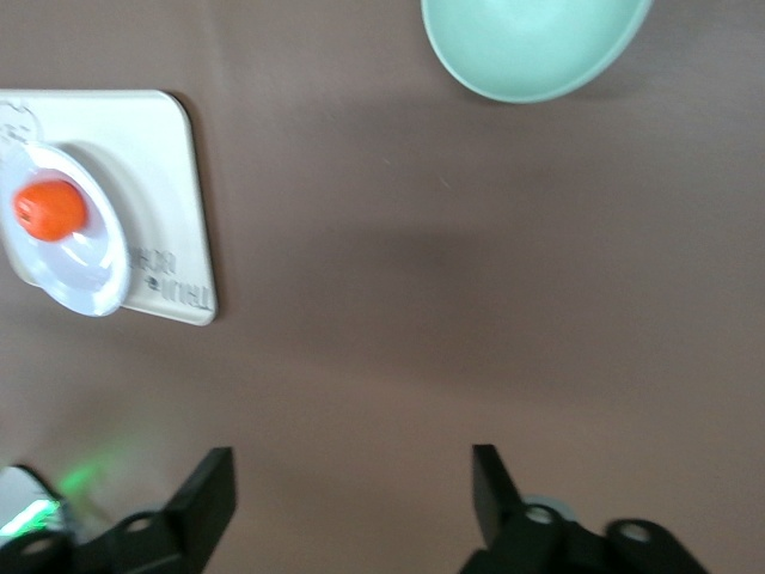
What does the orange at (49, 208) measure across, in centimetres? Maybe 7.4 centimetres.
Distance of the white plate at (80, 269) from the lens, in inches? The depth is 25.3 inches.
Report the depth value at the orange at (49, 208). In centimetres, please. The depth is 54.5 centimetres.
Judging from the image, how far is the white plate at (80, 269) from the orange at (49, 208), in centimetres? roughly 12.3 centimetres
